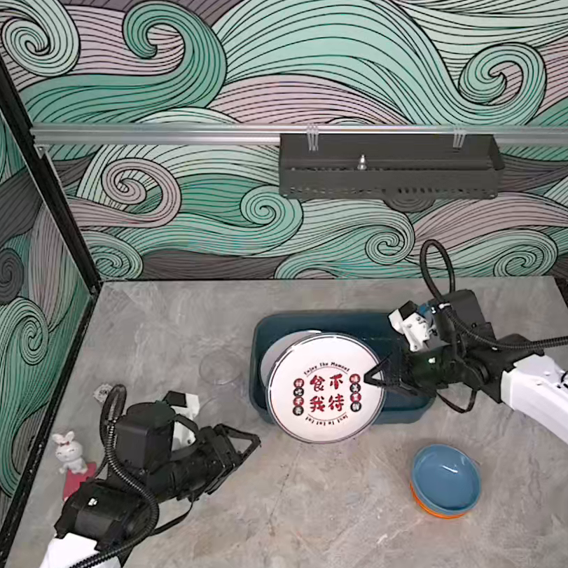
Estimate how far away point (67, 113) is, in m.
0.964
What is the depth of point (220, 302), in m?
1.219
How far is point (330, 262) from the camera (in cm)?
125.2
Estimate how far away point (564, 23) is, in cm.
85.5
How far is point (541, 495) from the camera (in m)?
0.902
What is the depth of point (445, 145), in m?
0.982
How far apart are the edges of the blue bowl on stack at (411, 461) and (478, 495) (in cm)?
12.0
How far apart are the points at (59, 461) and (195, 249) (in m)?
0.587
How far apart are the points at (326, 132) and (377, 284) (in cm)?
41.8
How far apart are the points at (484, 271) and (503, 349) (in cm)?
69.8
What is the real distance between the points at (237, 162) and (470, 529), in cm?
82.7
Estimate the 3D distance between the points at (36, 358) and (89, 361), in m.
0.101
